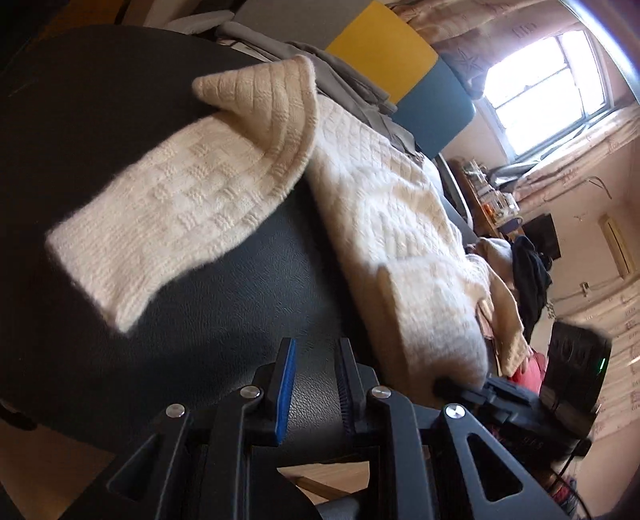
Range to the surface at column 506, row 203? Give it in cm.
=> It's about 127.3 cm away.
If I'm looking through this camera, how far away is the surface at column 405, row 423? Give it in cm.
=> The surface at column 405, row 423 sits about 6.0 cm away.
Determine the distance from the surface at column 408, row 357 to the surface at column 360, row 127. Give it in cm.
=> ~35.6 cm
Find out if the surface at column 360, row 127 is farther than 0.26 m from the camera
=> Yes.
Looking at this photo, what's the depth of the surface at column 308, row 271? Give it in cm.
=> Depth: 20.2 cm.
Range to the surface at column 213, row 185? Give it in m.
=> About 0.162 m.
